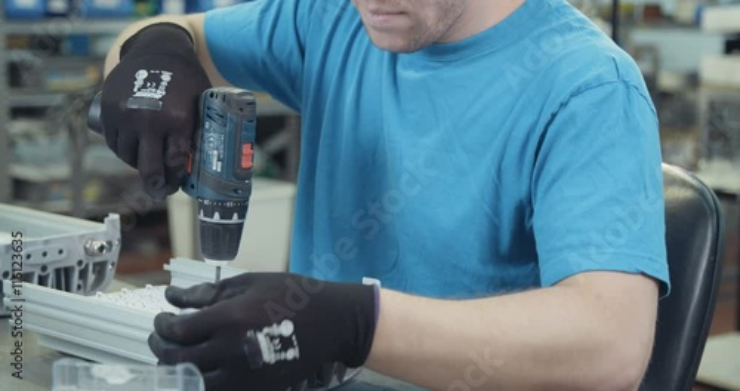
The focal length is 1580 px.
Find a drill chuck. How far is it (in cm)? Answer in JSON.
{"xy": [221, 228], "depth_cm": 170.2}
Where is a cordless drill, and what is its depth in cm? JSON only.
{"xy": [213, 166], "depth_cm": 171.2}
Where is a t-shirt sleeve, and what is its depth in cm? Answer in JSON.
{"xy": [601, 187], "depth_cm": 161.7}
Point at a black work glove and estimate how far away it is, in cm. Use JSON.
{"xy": [154, 105], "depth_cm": 174.5}
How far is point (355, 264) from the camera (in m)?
1.938
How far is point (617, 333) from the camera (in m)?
1.545
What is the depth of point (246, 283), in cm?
144.6
